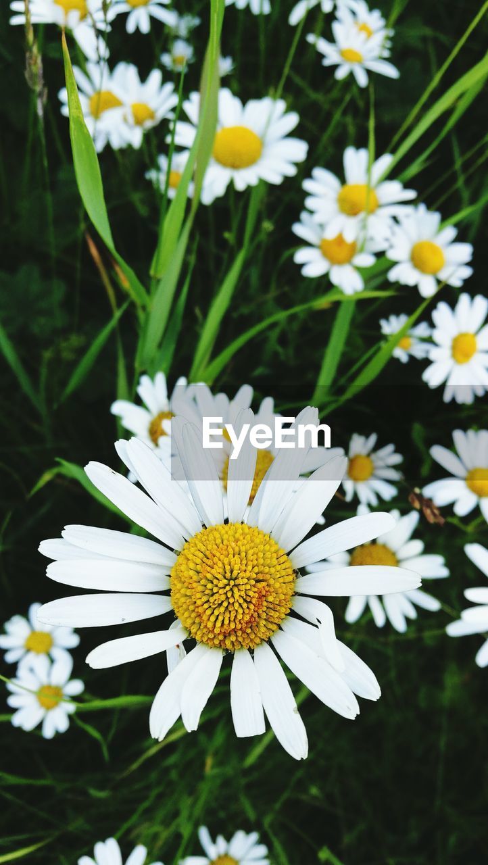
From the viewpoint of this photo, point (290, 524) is 15.0 cm away.
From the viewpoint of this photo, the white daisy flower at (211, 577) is 14.3 cm away.
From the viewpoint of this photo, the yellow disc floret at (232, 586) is 14.2 cm away.
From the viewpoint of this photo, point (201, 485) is 15.3 cm away.
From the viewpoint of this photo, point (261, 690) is 14.2 cm away.
